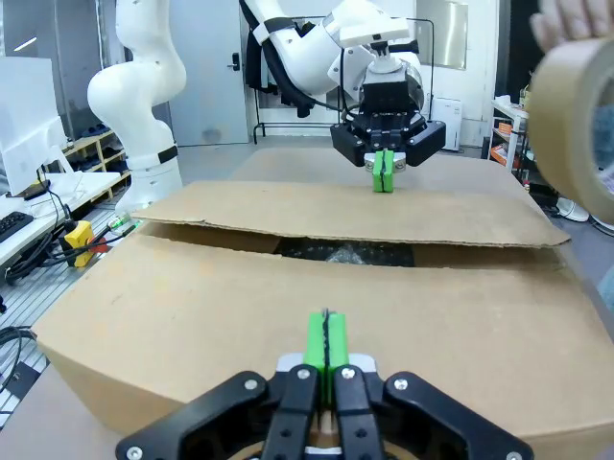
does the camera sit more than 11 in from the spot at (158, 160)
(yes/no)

yes

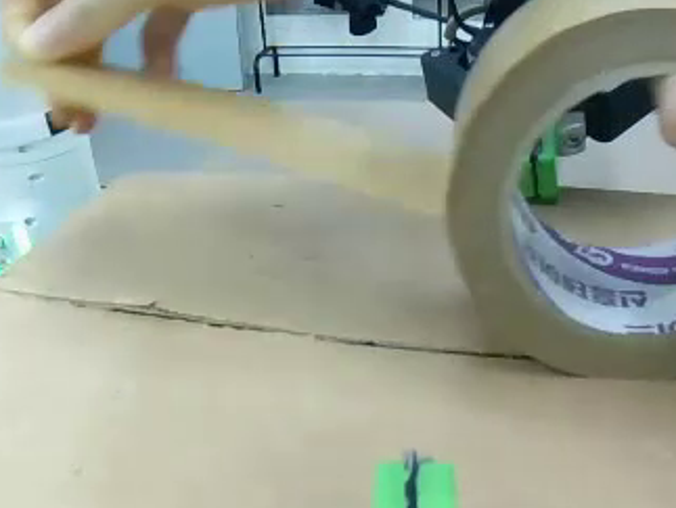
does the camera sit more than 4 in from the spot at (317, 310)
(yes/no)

yes

